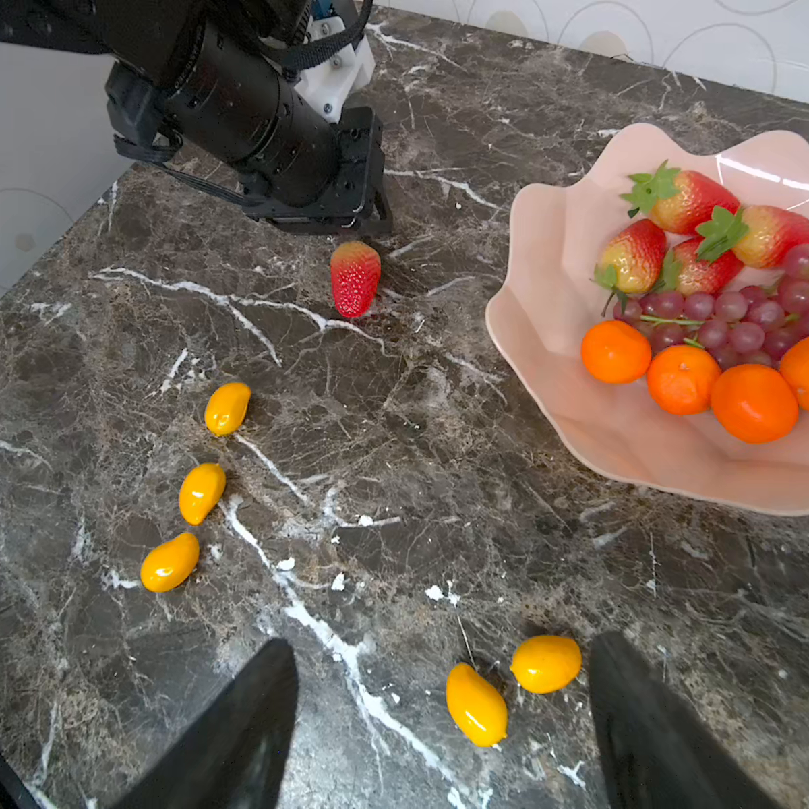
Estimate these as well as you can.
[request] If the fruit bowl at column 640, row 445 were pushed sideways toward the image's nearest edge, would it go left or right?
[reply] right
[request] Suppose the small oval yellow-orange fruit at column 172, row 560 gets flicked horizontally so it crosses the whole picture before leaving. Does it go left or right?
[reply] right
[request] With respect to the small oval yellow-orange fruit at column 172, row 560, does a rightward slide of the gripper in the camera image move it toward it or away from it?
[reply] away from it
